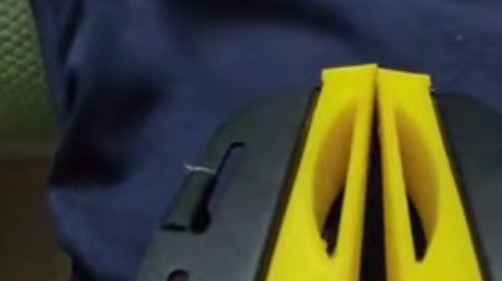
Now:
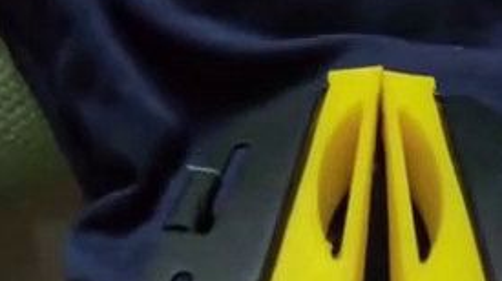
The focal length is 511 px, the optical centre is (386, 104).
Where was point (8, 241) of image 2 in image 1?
[28, 227]
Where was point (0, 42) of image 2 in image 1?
out of view
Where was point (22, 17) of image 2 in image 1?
out of view
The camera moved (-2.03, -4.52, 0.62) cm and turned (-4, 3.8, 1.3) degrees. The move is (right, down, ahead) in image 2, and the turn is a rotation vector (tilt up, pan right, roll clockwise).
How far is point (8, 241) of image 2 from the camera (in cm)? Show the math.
In image 1: (28, 227)
Lens distortion: too large to triangulate
Depth by eye ≈ 57.7 cm
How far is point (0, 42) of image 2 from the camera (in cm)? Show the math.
In image 1: out of view, so can't triangulate
Depth by eye ≈ 22.1 cm
